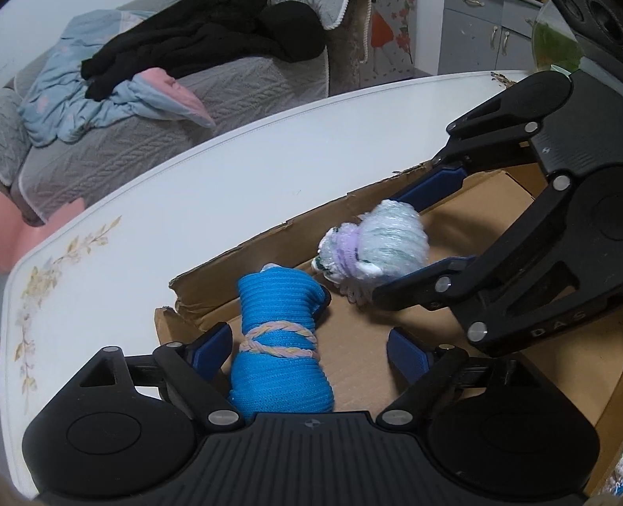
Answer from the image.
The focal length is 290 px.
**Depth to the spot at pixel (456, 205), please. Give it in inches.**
I'd say 8.6 inches.

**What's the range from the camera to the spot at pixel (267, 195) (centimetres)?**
It's about 25.0 centimetres away.

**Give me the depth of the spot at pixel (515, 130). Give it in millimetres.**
I'd say 101 millimetres.

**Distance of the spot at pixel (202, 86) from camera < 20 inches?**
No.

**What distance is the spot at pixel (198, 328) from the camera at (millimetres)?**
About 175 millimetres from the camera.

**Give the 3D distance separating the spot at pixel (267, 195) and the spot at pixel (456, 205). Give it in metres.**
They're about 0.160 metres apart.

